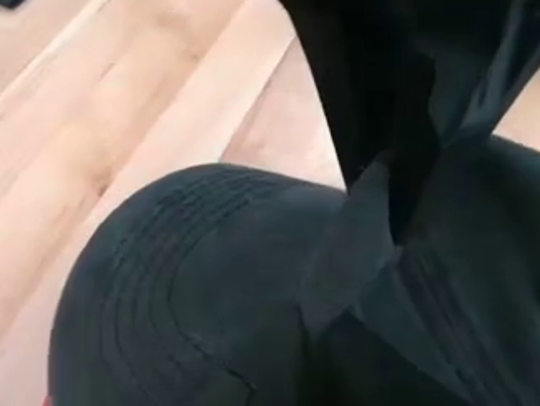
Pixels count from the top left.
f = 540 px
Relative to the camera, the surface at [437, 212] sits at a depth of 132 millimetres.
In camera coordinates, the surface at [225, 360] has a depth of 113 millimetres.
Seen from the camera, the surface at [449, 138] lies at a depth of 117 millimetres.
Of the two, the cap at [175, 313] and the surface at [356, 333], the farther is the cap at [175, 313].
